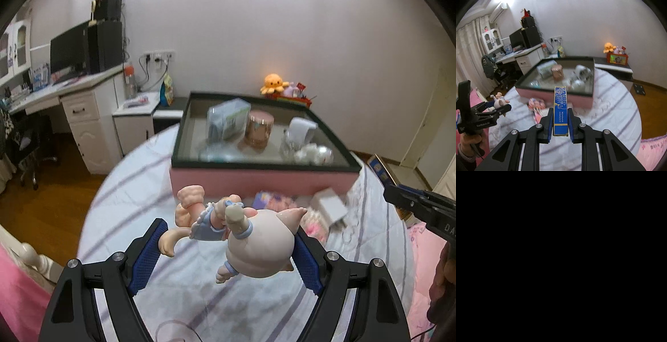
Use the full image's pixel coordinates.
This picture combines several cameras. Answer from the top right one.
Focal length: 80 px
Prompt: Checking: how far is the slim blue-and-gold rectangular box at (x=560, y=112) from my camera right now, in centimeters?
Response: 10.2

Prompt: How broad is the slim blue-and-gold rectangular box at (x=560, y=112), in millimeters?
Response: 18

